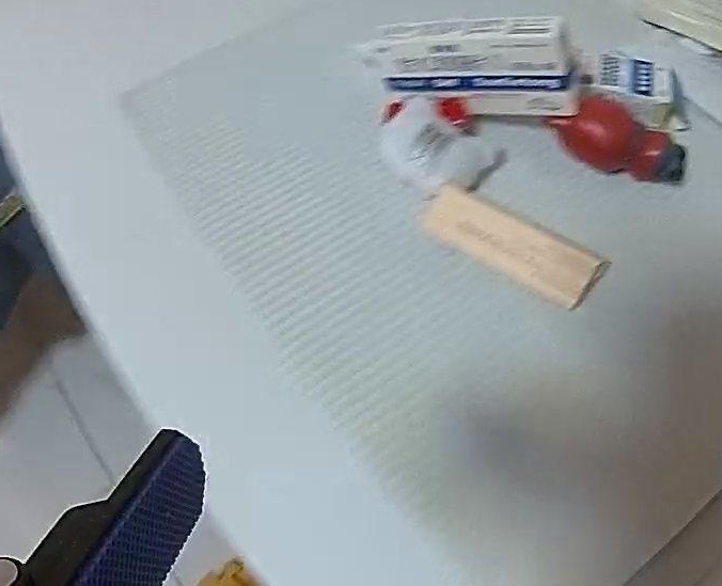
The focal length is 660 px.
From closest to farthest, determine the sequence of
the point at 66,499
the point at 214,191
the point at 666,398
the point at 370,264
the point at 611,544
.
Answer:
the point at 611,544
the point at 666,398
the point at 370,264
the point at 214,191
the point at 66,499

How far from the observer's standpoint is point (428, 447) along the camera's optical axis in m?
0.283

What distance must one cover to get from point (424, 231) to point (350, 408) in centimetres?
10.3

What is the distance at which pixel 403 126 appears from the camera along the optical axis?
1.129ft

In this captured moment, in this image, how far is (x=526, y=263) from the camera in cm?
32.0

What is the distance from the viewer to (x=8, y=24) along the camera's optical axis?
48.7cm

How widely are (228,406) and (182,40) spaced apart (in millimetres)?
285

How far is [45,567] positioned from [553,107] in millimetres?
326

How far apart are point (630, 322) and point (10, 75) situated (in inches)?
18.65

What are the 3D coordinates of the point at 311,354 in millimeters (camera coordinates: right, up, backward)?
(-24, -29, -310)

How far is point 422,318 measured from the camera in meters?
0.315

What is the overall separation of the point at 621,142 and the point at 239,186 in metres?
0.213

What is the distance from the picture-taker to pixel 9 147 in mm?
404

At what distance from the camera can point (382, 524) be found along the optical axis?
267mm

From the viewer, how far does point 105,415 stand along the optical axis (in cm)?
105.7

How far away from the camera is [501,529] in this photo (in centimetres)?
26.1

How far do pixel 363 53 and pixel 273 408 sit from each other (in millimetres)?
247

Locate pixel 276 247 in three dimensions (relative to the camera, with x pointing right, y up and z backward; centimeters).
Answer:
(-4.5, 2.4, -34.2)

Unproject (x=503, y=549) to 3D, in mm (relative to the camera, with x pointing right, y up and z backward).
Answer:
(57, -108, -257)

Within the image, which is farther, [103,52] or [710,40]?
[103,52]

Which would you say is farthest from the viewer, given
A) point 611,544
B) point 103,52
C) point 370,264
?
point 103,52

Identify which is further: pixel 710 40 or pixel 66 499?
pixel 66 499

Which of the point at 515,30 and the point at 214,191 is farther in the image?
the point at 214,191
